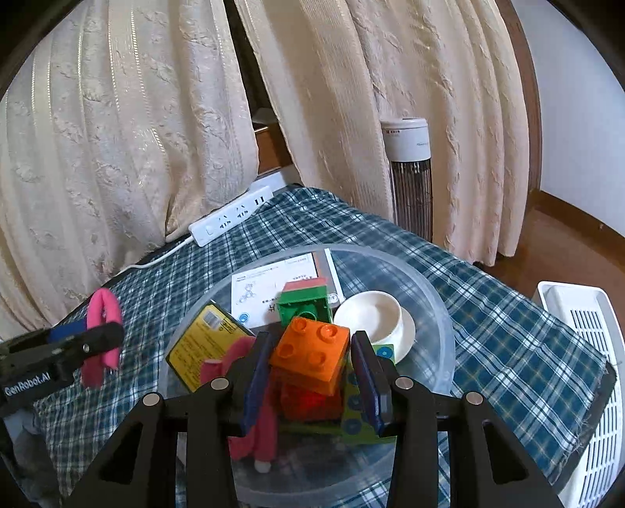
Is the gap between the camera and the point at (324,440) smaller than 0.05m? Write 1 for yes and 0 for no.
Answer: 0
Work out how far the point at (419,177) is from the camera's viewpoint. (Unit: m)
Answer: 0.510m
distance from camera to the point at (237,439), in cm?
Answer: 10.9cm
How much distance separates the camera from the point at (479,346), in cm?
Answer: 14.1cm
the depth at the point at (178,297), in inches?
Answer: 11.9in
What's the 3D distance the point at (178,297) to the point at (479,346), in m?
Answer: 0.351m
